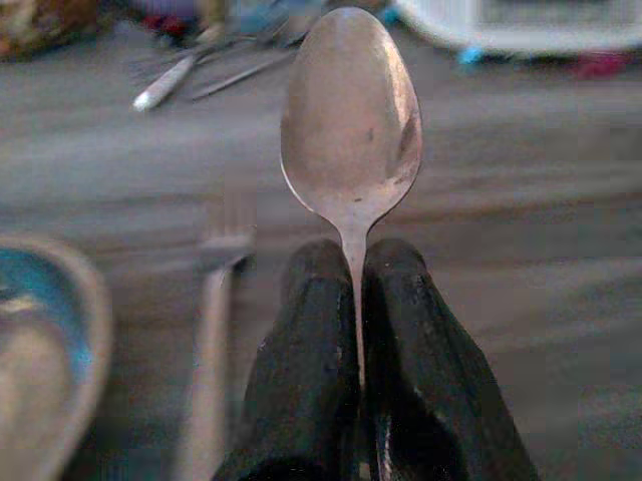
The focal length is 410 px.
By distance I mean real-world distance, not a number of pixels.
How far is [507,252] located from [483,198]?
3.9 cm

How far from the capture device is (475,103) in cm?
28.8

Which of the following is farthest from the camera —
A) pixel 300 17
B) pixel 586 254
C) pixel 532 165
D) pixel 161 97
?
pixel 300 17

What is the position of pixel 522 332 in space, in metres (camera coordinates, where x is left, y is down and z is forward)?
(-0.077, 0.037, 0.152)

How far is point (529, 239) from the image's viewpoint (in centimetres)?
18.8

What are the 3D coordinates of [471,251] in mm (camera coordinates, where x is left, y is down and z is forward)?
(-70, 8, 184)

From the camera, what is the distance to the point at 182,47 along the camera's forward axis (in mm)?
376

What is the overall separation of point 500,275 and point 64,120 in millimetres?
295

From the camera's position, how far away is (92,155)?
0.250 m

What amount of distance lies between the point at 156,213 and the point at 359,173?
0.423 feet

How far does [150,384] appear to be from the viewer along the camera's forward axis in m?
0.138

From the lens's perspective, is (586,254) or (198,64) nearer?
(586,254)

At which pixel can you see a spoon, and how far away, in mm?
(352,125), 119 mm

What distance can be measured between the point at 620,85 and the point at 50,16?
18.83 inches

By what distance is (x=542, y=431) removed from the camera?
0.126m

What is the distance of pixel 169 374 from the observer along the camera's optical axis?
0.462 ft

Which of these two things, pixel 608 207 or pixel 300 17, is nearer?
pixel 608 207

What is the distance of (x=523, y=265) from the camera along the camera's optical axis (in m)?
0.177
